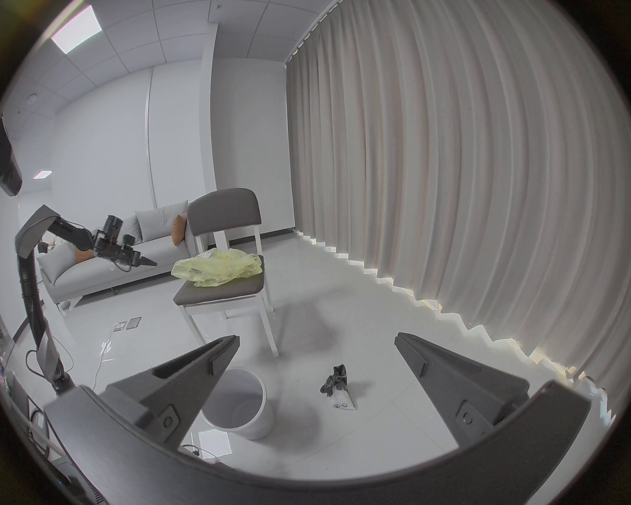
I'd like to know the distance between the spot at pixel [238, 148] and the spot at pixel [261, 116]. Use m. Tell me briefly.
About 0.60 m, straight-line.
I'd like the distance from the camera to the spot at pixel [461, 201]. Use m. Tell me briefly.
Maybe 0.75 m.
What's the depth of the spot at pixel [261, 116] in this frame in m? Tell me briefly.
It's 2.03 m away.
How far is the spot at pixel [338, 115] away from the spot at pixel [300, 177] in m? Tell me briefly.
About 1.05 m, straight-line.
